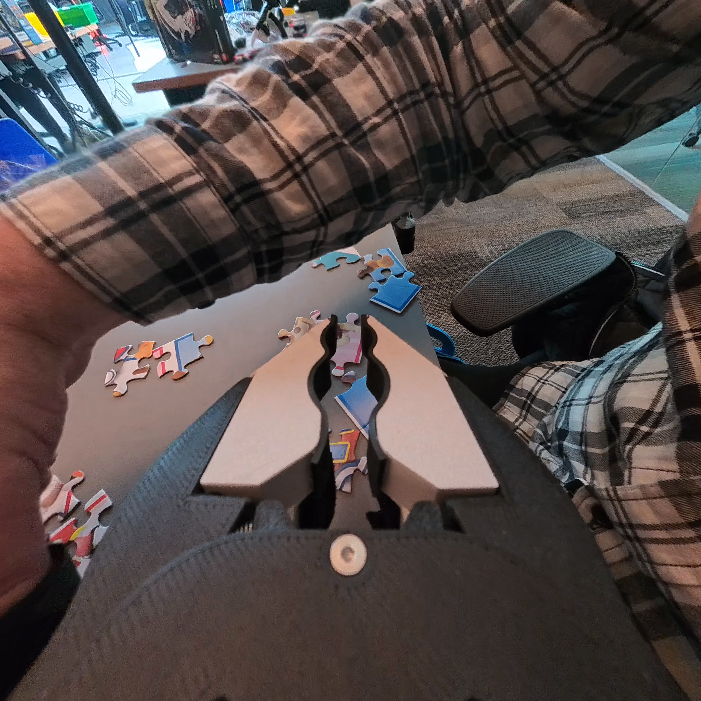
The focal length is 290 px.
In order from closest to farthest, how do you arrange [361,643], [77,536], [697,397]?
1. [361,643]
2. [697,397]
3. [77,536]

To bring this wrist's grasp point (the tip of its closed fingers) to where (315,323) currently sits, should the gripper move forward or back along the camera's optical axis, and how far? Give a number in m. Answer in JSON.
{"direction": "forward", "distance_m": 0.103}

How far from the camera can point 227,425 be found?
3.05 inches

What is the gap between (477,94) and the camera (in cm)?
18.4

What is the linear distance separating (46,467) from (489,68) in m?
0.293

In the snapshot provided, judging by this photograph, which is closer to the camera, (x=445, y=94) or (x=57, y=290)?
(x=57, y=290)

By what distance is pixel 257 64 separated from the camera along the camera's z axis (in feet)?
0.472

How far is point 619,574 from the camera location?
174mm

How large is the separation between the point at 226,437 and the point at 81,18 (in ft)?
13.574

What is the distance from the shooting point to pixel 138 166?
0.112 m

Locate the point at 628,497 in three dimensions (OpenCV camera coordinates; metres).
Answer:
(0.136, 0.072, 0.144)

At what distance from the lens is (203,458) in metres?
0.069

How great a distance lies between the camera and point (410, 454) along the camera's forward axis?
2.76 inches

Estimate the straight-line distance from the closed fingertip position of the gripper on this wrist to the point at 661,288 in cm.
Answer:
58.3

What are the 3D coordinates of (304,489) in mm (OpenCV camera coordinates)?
(-11, 34, 72)

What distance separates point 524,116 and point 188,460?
26.2cm

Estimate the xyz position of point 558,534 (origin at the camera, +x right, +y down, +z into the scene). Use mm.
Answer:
(39, 35, 55)

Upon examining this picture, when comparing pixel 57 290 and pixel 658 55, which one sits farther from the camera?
pixel 658 55

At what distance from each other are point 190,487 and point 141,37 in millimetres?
6122

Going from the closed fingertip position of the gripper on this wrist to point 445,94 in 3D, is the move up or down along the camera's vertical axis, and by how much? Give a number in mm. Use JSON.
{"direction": "up", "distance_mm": 140}

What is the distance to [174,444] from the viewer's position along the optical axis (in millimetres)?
73

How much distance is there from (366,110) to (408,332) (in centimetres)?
14.5

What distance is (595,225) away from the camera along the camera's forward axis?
1383 mm

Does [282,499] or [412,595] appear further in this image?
[282,499]

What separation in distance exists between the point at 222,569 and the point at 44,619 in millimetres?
97

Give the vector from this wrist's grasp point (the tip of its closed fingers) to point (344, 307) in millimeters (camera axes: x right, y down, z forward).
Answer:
(-5, -23, 111)

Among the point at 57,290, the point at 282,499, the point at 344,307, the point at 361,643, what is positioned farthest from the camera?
the point at 344,307
